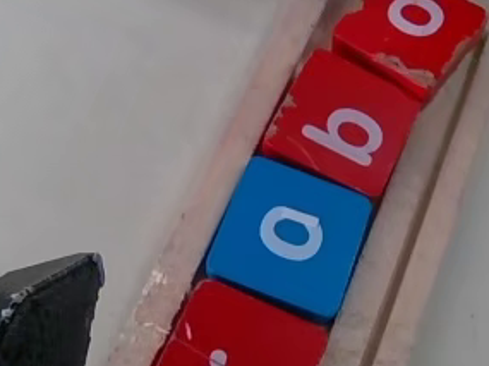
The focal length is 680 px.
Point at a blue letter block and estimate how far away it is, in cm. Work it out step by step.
Pixel: (294, 227)
Edge pixels: (227, 211), (354, 262)
Apparent size = √((354 − 227)² + (262 − 211)²) = 137 px
Real size ≈ 3.0 cm
Depth = focal length × real size ÷ apparent size = 680 × 3.0 ÷ 137 = 14.9 cm
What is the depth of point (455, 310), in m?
0.159
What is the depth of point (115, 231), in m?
0.156
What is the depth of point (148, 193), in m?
0.160
